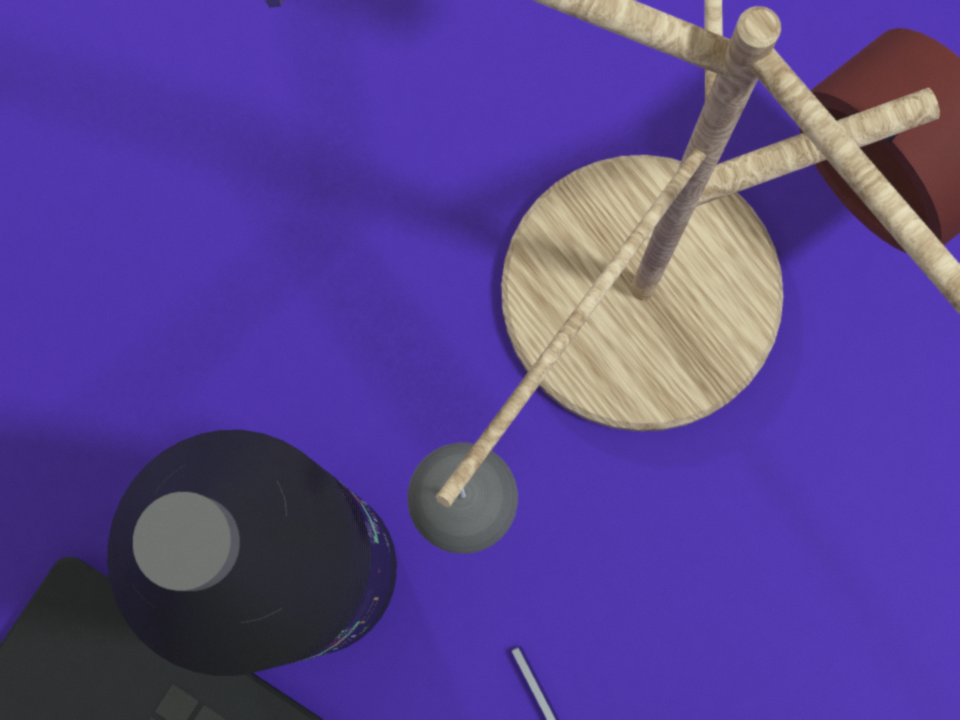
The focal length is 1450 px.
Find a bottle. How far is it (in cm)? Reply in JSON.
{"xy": [246, 556], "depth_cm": 46.7}
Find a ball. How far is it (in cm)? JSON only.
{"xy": [467, 513], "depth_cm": 50.0}
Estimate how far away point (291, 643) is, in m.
0.507
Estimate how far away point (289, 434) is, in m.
0.761
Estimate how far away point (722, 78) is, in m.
0.449
